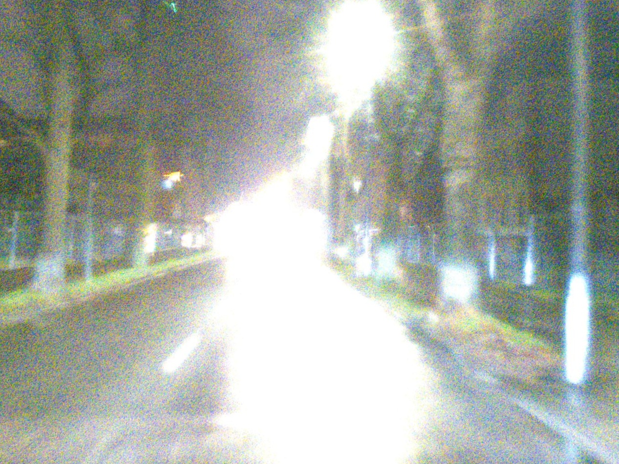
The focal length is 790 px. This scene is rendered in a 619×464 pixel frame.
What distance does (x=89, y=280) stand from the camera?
22.6 m

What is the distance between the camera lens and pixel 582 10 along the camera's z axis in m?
8.42

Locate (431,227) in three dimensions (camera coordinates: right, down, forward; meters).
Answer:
(2.11, -0.07, 13.63)

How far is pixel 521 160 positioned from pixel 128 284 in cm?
3462

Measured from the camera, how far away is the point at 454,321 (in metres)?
12.4

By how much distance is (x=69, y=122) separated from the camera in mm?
17852

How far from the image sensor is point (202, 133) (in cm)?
5523

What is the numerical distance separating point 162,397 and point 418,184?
17.0 meters

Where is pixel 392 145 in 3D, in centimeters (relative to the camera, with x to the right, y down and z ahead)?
(244, -242, 2330)

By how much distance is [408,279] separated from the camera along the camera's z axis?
2296 centimetres

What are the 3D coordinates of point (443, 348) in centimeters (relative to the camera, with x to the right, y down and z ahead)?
(183, 152, 1084)

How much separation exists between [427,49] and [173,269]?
2154 cm

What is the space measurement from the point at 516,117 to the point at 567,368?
45941mm

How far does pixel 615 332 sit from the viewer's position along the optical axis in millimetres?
12205

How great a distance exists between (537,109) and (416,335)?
39852 millimetres

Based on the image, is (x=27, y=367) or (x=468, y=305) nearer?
(x=27, y=367)

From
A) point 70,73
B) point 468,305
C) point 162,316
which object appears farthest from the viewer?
point 70,73

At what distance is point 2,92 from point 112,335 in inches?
321

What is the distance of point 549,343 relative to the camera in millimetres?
10461

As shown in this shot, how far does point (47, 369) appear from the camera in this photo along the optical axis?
859cm

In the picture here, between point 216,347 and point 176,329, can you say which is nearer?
point 216,347

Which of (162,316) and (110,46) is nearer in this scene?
(162,316)

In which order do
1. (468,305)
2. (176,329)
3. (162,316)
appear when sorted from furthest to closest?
1. (162,316)
2. (468,305)
3. (176,329)
